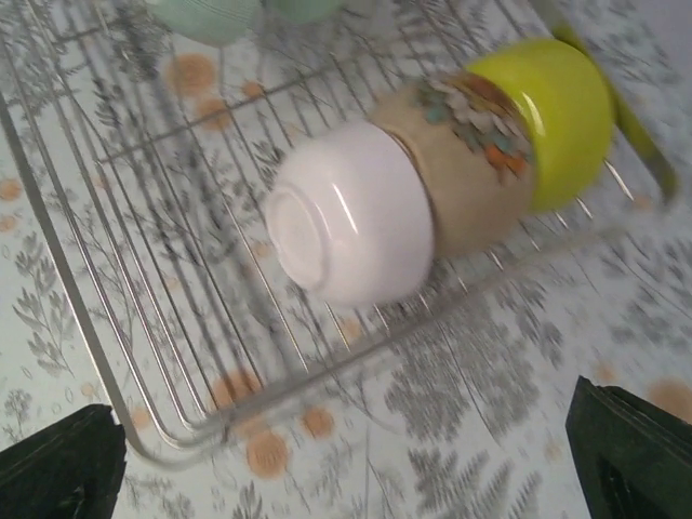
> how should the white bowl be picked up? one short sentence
grip it gently by its sides and ease it away from the tan one it's pressed against.
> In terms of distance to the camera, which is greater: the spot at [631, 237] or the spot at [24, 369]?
The spot at [631, 237]
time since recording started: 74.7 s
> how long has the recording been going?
74.7 seconds
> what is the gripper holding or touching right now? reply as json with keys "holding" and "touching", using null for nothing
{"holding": null, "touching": null}
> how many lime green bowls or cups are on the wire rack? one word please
one
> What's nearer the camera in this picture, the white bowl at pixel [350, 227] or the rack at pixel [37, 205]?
The white bowl
